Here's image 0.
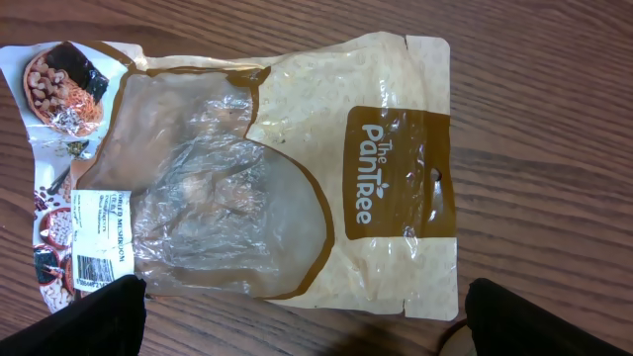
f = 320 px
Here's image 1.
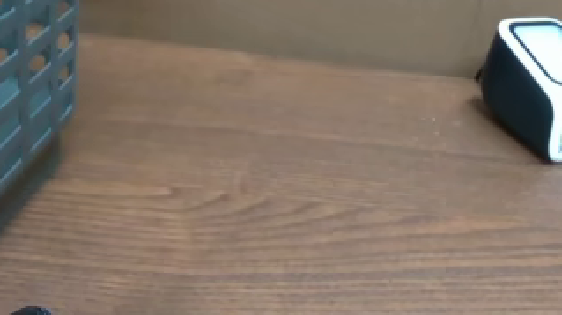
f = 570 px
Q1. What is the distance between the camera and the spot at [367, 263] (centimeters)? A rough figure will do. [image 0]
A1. 17

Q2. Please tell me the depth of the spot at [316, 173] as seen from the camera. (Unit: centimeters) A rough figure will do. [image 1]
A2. 44

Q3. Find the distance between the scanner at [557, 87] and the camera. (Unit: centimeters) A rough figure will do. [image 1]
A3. 46

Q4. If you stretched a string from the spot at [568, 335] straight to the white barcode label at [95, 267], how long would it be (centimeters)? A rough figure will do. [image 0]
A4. 18

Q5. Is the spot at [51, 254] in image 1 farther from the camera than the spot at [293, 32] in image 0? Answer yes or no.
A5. Yes

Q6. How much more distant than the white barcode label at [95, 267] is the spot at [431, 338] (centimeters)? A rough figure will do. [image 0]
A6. 3

